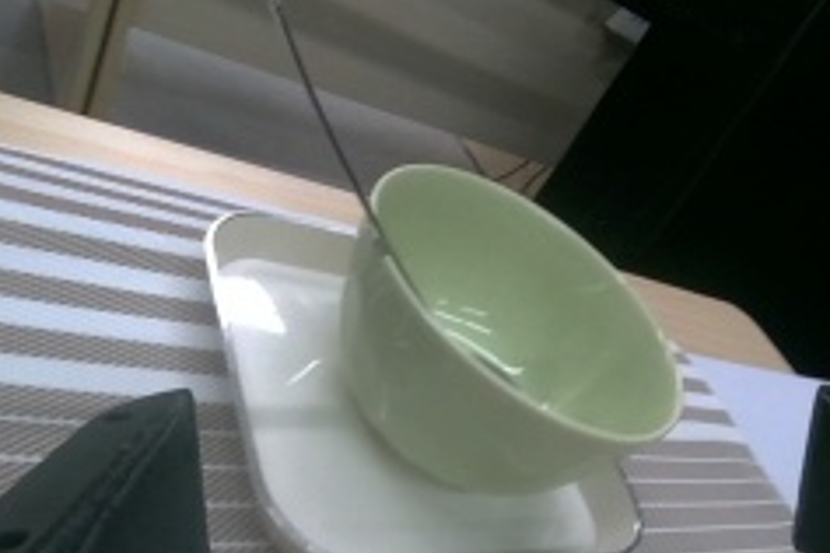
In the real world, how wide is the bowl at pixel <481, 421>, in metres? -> 0.095 m
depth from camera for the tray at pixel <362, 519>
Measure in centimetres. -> 23.2 cm
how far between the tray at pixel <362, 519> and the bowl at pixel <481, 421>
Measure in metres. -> 0.051 m
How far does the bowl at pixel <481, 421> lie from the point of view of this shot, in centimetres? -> 21.2 cm
